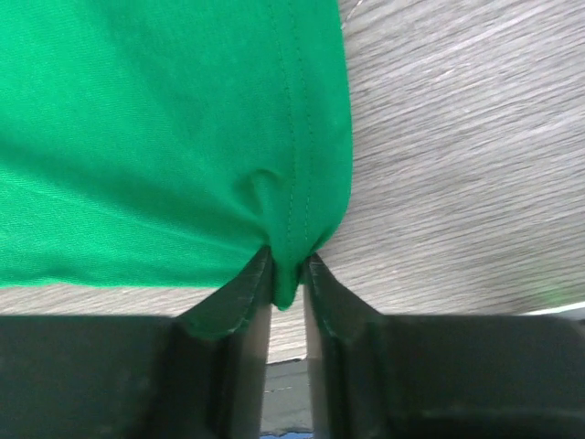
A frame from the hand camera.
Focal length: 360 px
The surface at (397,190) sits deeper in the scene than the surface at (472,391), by 0.103 meters.
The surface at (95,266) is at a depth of 0.164 meters.
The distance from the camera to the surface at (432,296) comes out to 0.156 meters.
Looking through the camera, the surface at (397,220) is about 0.139 meters away.
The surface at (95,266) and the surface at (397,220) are 0.136 meters apart.
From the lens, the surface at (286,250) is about 0.138 meters away.
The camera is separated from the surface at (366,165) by 0.130 meters.
